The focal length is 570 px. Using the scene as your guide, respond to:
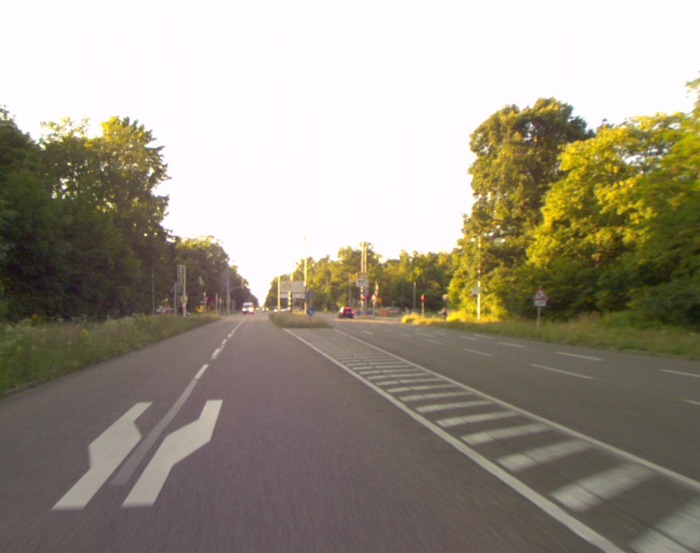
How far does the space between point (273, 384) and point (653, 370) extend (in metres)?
11.6

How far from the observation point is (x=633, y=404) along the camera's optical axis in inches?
422

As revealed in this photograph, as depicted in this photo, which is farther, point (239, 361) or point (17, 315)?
point (17, 315)

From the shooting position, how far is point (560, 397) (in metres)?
11.0

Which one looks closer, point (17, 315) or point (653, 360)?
point (653, 360)

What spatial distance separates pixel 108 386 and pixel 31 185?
25.7 meters

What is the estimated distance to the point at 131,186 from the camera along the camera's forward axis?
46034 millimetres

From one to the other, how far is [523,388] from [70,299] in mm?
26607

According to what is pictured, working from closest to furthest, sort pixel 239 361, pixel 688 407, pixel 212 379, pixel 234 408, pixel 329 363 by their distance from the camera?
pixel 234 408 < pixel 688 407 < pixel 212 379 < pixel 329 363 < pixel 239 361

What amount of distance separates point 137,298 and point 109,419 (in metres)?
36.9

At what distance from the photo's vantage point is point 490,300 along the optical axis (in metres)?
56.4

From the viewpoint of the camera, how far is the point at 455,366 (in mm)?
15920

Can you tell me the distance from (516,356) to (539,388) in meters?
8.15

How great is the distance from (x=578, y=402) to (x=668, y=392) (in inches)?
118

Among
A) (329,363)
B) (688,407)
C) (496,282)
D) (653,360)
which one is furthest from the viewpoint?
(496,282)

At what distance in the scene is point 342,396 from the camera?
10.2 meters

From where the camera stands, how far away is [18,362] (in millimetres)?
11071

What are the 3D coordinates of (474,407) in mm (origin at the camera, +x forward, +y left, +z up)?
(9427, -1873, -2110)

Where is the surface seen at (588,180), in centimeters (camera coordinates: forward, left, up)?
(5070, -1852, 758)

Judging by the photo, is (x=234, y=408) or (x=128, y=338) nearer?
(x=234, y=408)

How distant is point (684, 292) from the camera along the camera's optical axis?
3081 cm

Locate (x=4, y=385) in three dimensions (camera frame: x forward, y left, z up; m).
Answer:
(9.91, 6.75, -2.10)

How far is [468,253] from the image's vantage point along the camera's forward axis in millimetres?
61971
